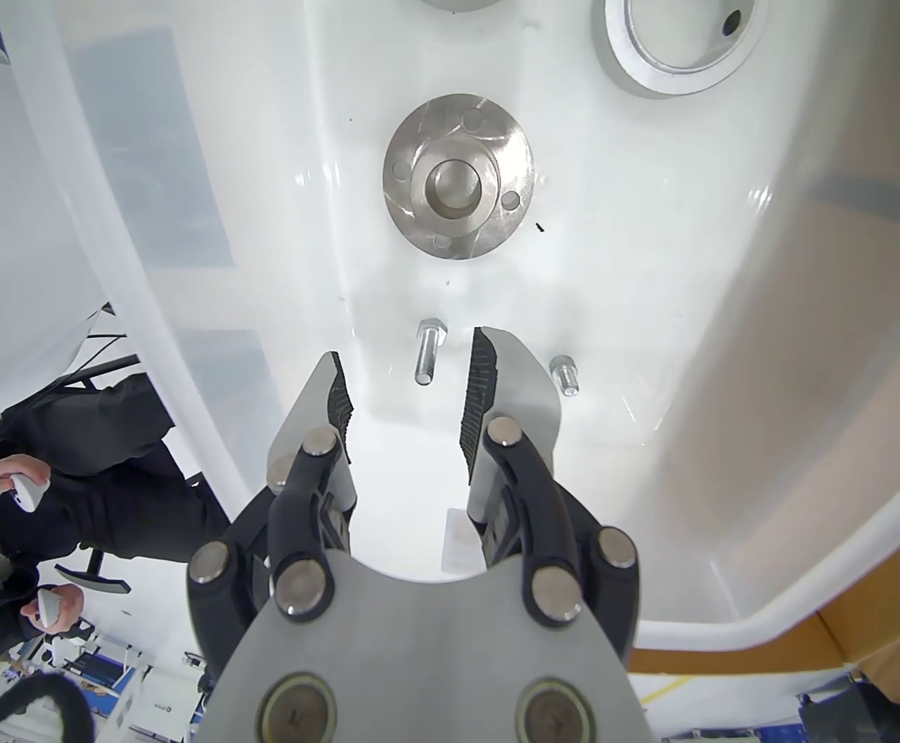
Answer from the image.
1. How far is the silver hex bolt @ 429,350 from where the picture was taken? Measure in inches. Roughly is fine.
6
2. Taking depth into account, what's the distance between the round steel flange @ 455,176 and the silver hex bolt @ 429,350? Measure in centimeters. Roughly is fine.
8
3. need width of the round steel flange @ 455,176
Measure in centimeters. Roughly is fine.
6
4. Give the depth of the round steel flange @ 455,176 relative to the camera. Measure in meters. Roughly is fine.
0.11
